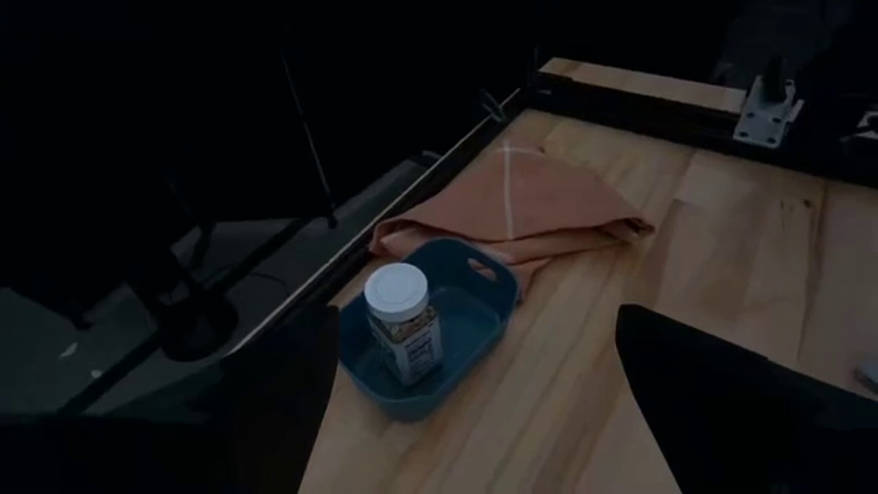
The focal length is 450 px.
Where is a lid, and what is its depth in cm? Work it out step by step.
Pixel: (394, 290)
Opposite edges: (365, 292), (427, 292)
Size in the image = 427 − 365 = 62 px
Actual size ≈ 4.3 cm
Distance from the camera = focal length × actual size / size in the image = 450 × 4.3 / 62 = 31.2 cm
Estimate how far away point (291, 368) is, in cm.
7.7
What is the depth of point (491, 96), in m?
0.66
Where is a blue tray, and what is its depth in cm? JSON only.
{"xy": [471, 297], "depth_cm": 43.1}
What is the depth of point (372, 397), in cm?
31.9
